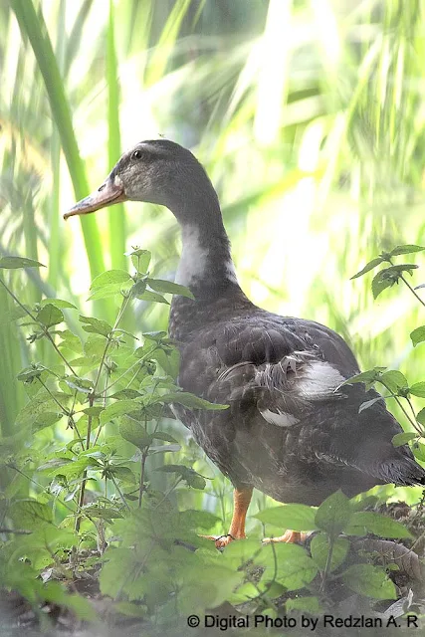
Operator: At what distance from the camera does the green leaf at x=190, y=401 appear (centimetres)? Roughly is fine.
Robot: 100 cm.
